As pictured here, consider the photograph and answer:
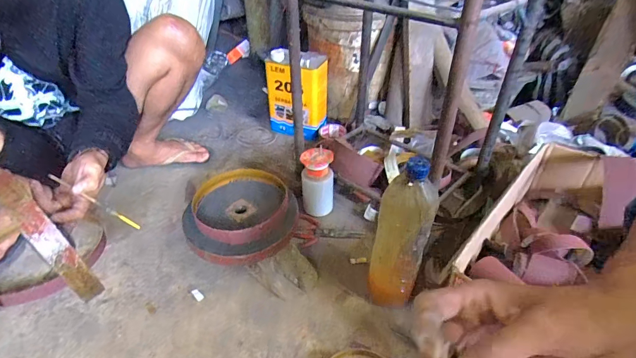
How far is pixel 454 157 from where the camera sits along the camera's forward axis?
102.5 cm

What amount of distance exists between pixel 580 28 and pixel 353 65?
0.741 metres

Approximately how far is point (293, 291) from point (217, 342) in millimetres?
160

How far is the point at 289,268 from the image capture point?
2.360ft

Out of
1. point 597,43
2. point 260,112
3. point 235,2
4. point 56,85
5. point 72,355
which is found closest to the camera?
point 72,355

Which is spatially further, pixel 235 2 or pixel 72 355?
pixel 235 2

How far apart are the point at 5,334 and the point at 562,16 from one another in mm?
1708

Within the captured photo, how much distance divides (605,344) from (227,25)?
5.855ft

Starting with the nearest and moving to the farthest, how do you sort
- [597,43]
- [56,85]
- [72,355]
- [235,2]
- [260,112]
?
[72,355]
[56,85]
[597,43]
[260,112]
[235,2]

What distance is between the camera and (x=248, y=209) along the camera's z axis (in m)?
0.742

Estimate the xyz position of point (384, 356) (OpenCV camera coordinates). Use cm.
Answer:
(11.0, 29.6, 60.7)

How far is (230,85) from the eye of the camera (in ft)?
4.770

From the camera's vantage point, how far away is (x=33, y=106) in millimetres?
750

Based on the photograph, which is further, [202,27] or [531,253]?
[202,27]

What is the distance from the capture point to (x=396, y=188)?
0.532 meters

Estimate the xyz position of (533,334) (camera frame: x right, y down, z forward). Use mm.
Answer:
(119, 86, 200)

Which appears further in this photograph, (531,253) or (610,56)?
(610,56)

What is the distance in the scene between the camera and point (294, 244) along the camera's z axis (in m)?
0.743

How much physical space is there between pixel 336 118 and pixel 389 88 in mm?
210

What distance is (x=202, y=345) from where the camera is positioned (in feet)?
2.080

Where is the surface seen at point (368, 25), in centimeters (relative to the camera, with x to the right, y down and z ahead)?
(12.8, -38.6, 91.6)

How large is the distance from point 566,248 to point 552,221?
0.171 metres

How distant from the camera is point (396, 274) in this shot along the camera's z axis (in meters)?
0.622
